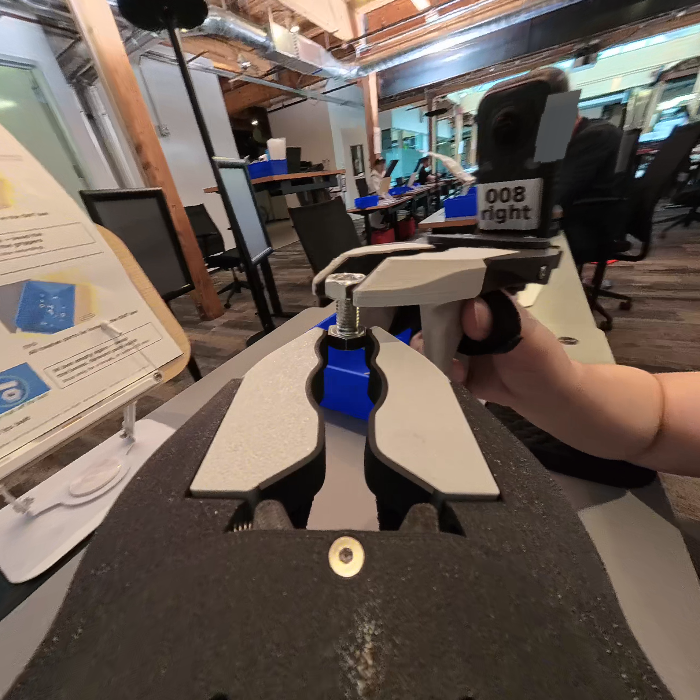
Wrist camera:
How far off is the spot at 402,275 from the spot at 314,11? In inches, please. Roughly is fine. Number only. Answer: 235
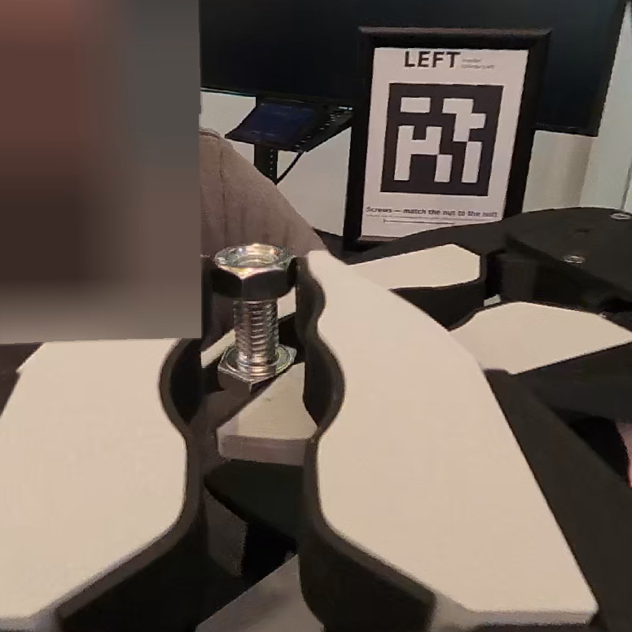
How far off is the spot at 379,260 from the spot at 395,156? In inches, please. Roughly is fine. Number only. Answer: 30
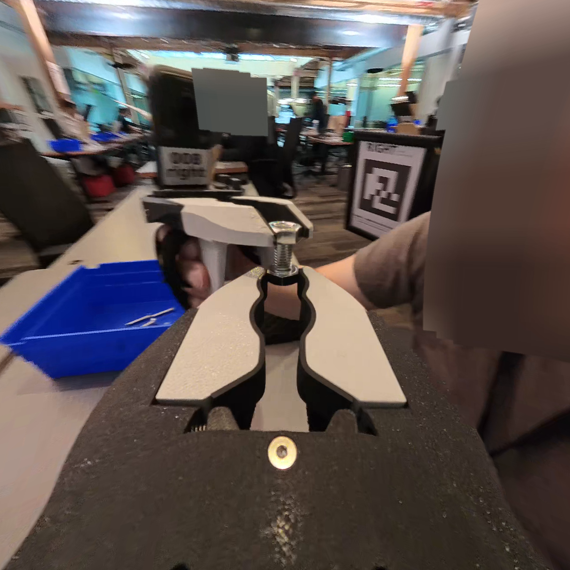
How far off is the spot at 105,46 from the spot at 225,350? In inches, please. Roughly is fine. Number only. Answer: 311
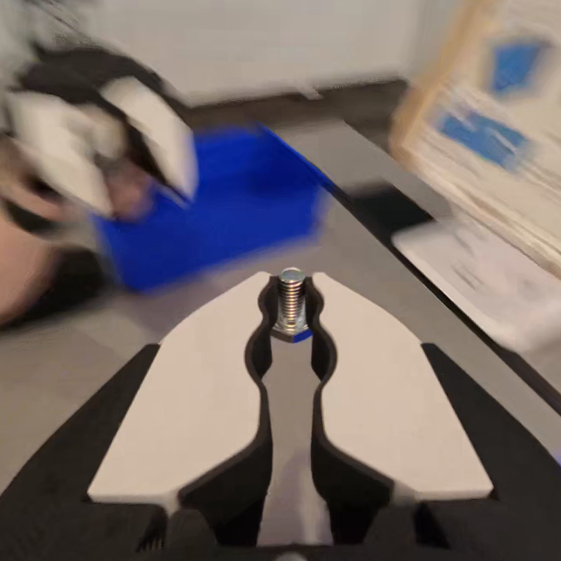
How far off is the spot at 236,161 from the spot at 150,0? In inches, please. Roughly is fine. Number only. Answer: 96
